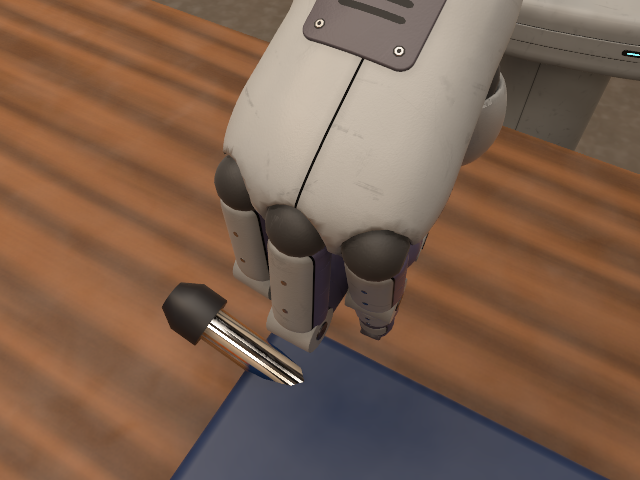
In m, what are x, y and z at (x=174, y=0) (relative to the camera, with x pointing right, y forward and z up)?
(-0.529, 2.150, 0.871)

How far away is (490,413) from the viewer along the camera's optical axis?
1.131 ft

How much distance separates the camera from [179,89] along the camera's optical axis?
0.518m

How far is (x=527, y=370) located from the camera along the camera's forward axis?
362 millimetres

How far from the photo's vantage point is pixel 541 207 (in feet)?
1.454

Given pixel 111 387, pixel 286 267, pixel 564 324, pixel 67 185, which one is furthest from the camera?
pixel 67 185

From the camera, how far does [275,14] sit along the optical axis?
210.9 cm

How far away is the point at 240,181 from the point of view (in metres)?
0.169

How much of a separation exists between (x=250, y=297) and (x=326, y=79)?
24.8cm

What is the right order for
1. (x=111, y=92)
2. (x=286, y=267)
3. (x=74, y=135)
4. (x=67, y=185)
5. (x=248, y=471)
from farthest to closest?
(x=111, y=92)
(x=74, y=135)
(x=67, y=185)
(x=248, y=471)
(x=286, y=267)

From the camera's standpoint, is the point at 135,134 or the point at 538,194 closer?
the point at 538,194

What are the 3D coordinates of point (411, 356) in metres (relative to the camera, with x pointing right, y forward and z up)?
(0.057, 0.366, -0.072)

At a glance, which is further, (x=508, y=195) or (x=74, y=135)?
(x=74, y=135)

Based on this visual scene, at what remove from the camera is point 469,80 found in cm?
15.9

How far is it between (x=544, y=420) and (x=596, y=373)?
0.049m

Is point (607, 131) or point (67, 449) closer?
point (67, 449)

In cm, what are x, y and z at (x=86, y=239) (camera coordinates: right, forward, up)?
(-16.4, 41.5, 0.0)

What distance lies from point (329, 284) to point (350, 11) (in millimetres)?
82

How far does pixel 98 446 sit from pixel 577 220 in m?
0.356

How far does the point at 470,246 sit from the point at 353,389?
17.5 centimetres

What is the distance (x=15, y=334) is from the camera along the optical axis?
36.9 cm

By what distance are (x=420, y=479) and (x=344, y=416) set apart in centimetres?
4.3

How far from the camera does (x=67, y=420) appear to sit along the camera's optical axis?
33.6 centimetres
